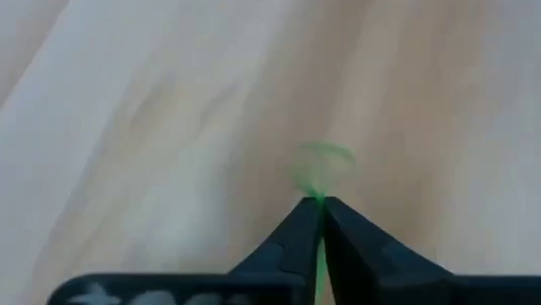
Give me the range from the camera to the point at x=384, y=50. Use cm.

13.6

Give me the range from the camera to the point at x=188, y=59. Use cm.

13.8

Give me the range from the camera to the point at x=9, y=280. Use cm.

11.8

Give me the range from the camera to the point at x=196, y=210. Use cm.

12.2

Give me the range from the camera to the point at x=505, y=91. Use cm.

12.9

Give me the range from the camera to the point at x=206, y=73. Use cm.

13.6

